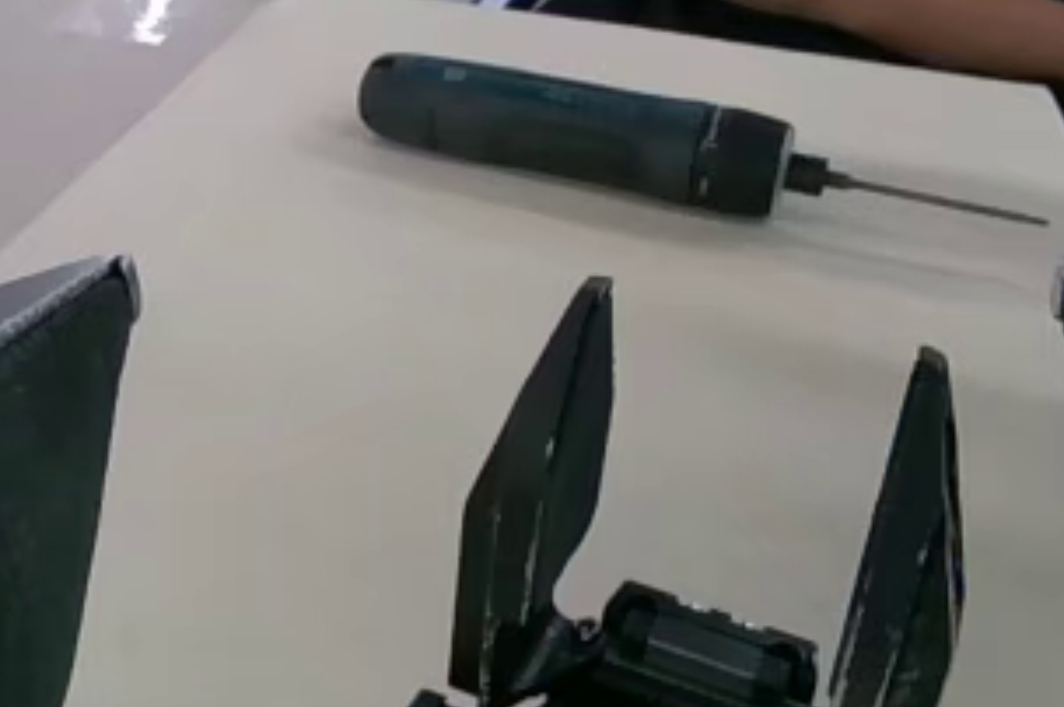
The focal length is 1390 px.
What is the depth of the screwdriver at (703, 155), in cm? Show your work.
Actual size ≈ 27.5 cm
Edge pixels: (361, 87), (1044, 224)
Size in the image = sqrt((1044 - 361)^2 + (224 - 87)^2) = 697 px
Distance = focal length * actual size / size in the image = 1390 * 27.5 / 697 = 54.8 cm
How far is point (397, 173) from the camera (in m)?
0.538
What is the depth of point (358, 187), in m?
0.523
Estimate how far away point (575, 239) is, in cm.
50.0
